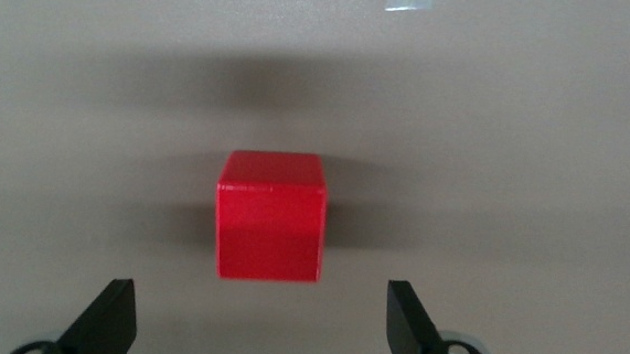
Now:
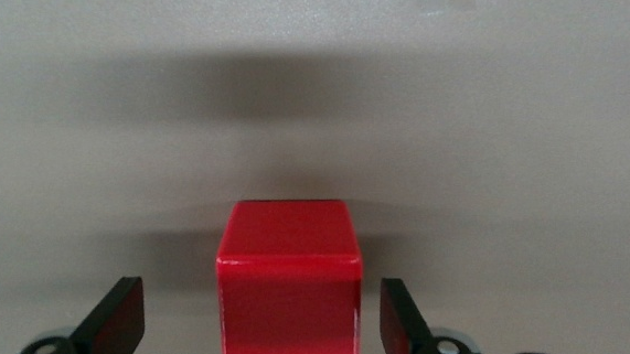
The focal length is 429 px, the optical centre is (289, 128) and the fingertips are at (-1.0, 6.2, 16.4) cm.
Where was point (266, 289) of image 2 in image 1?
[253, 209]
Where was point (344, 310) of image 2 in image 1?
[312, 228]
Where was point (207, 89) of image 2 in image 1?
[208, 76]
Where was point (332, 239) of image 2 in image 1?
[306, 177]
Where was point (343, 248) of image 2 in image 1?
[314, 183]
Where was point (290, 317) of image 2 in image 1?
[271, 231]
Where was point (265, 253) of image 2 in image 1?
[253, 182]
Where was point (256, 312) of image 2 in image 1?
[245, 227]
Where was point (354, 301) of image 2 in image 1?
[320, 222]
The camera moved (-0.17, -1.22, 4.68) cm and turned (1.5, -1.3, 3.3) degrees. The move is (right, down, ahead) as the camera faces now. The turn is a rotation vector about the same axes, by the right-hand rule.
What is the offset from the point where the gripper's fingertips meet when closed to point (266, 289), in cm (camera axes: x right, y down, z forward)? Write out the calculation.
Same point in image 1: (253, 209)
Lens distortion: small
With the camera's turn undone = (253, 209) rotated by (-1.5, 1.3, -3.3) degrees = (268, 222)
Shift in y = 222 - 289 = -67 px
Pixels from centre = 222 - 128 = 94 px
Depth = (focal length * move down - pixels from centre * move ahead) / shift = (429 * (-1.22) - 94 * 4.68) / (-67) = (-523.38 - 439.92) / (-67) = -963.3 / (-67) = 14.4 cm
Right of the camera = (x - centre x) * depth / focal length = (266 - 289) * 14.4 / 429 = -0.8 cm
Down from the camera = (y - centre y) * depth / focal length = (289 - 128) * 14.4 / 429 = 5.4 cm
From the fingertips = (right, down, depth) - fingertips = (-0.8, 5.4, 14.4) - (-1.0, 6.2, 16.4) = (0.2, -0.8, -2.0) cm
Between the fingers? yes
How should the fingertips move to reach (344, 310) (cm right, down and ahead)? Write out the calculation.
Same point in image 1: (312, 228)
Lens distortion: small
With the camera's turn undone = (312, 228) rotated by (-1.5, 1.3, -3.3) degrees = (328, 238)
Shift in y = 238 - 310 = -72 px
Pixels from centre = 238 - 128 = 110 px
Depth = (focal length * move down - pixels from centre * move ahead) / shift = (429 * (-1.22) - 110 * 4.68) / (-72) = (-523.38 - 514.8) / (-72) = -1038.18 / (-72) = 14.4 cm
Right of the camera = (x - centre x) * depth / focal length = (344 - 289) * 14.4 / 429 = 1.8 cm
Down from the camera = (y - centre y) * depth / focal length = (310 - 128) * 14.4 / 429 = 6.1 cm
From the fingertips = (right, down, depth) - fingertips = (1.8, 6.1, 14.4) - (-1.0, 6.2, 16.4) = (2.8, -0.1, -2.0) cm
Between the fingers? maybe
